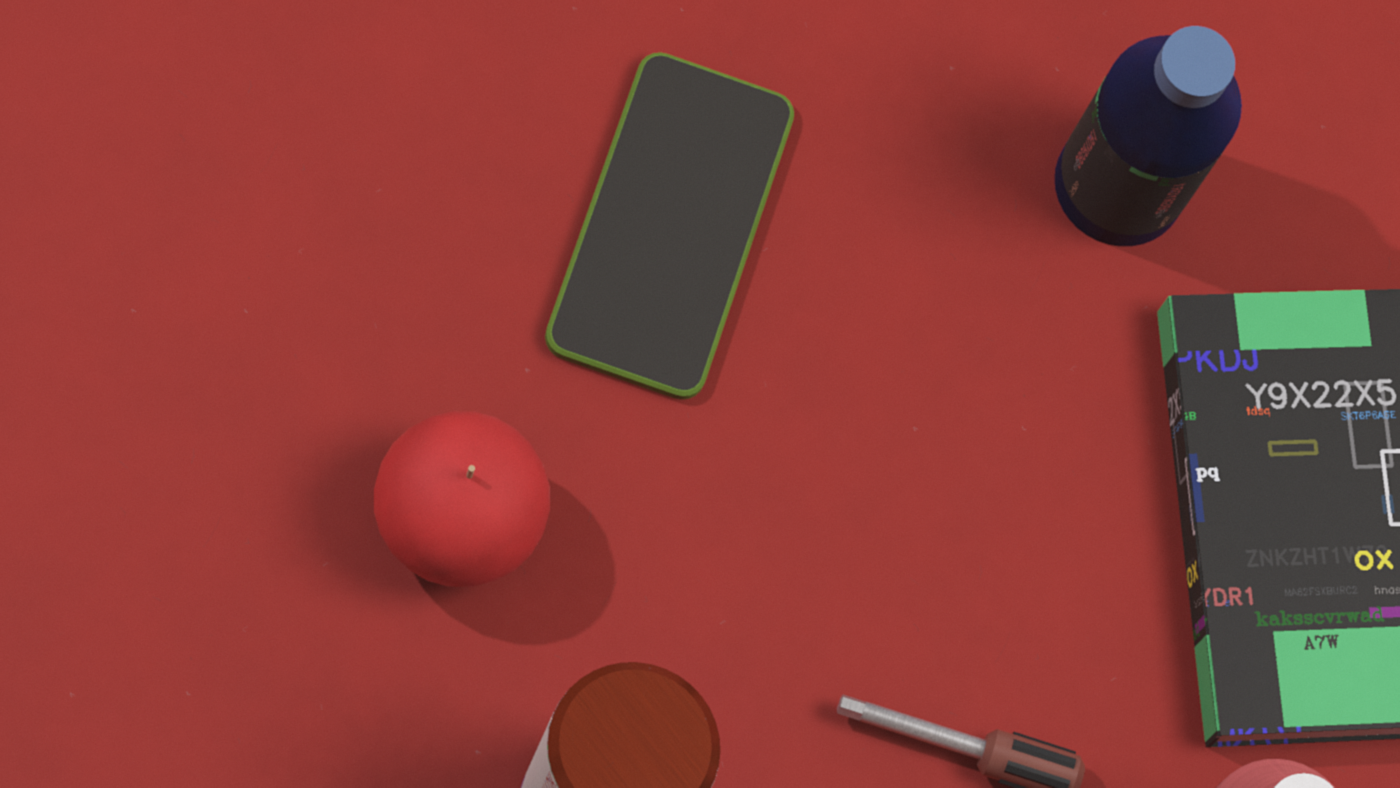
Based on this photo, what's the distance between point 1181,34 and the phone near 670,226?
about 0.23m
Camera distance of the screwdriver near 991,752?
about 1.87m
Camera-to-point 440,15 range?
about 1.96m
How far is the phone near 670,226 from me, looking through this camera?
about 1.94m
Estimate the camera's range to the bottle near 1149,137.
about 1.87m
